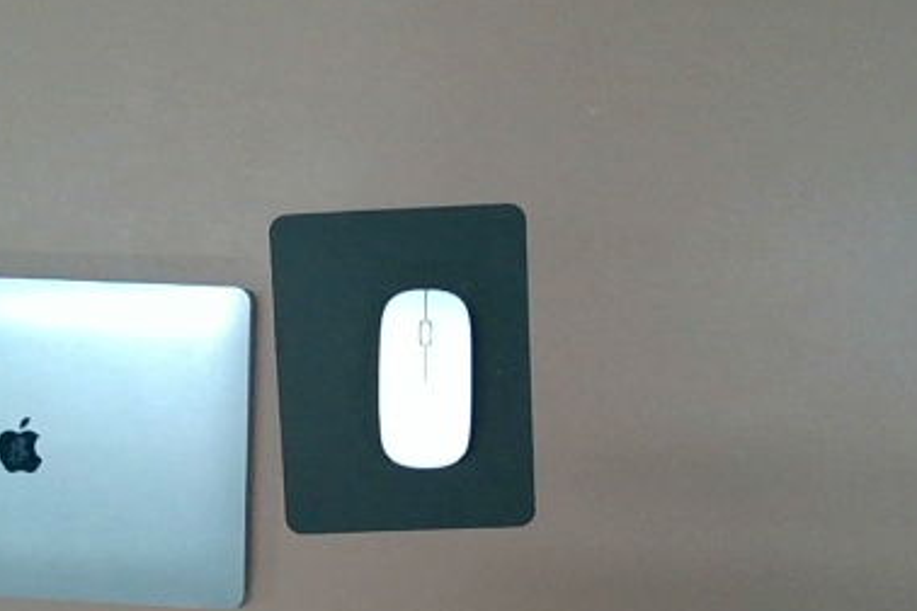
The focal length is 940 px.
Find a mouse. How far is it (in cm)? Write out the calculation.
Location: (425, 328)
Edge pixels: (425, 289), (425, 469)
Span in the image = 469 - 289 = 180 px
True span: about 11.5 cm
Distance = focal length * true span / span in the image = 940 * 11.5 / 180 = 60.1 cm
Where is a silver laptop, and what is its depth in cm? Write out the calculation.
Location: (8, 437)
Edge pixels: (10, 594), (23, 279)
Span in the image = sqrt((23 - 10)^2 + (594 - 279)^2) = 315 px
True span: about 21.0 cm
Distance = focal length * true span / span in the image = 940 * 21.0 / 315 = 62.7 cm
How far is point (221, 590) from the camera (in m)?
0.62
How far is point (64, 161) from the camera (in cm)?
60.2
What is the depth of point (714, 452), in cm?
61.0
